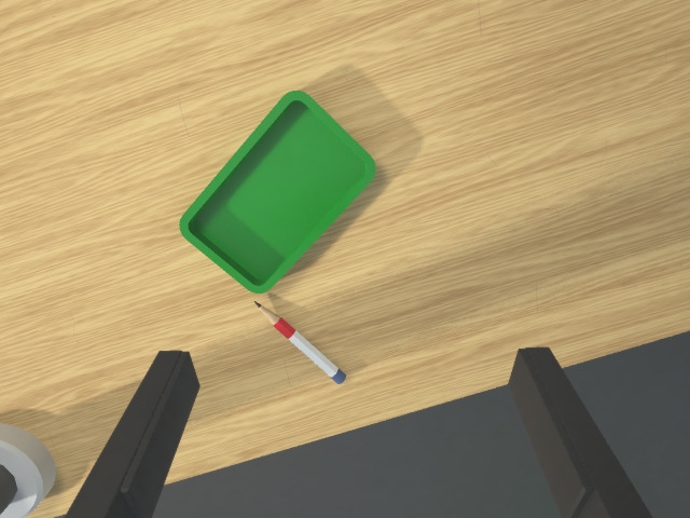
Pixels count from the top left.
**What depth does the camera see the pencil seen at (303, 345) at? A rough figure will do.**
13 inches from the camera.

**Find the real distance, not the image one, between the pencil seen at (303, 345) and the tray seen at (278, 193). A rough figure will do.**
It's about 5 inches.

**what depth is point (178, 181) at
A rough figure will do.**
About 12 inches.

